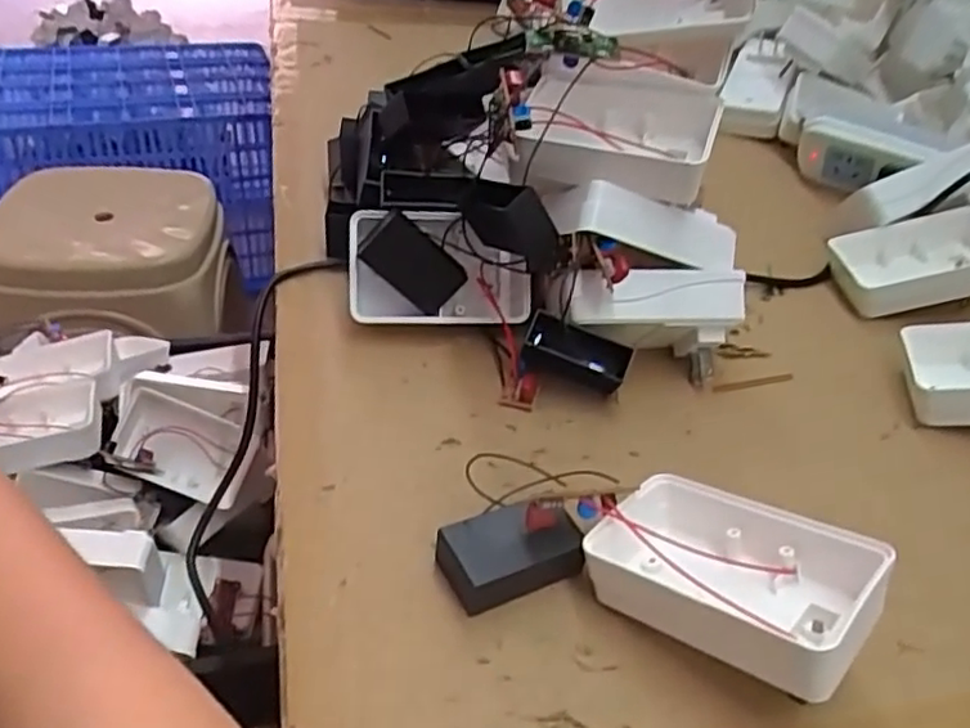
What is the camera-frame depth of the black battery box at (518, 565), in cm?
28.8
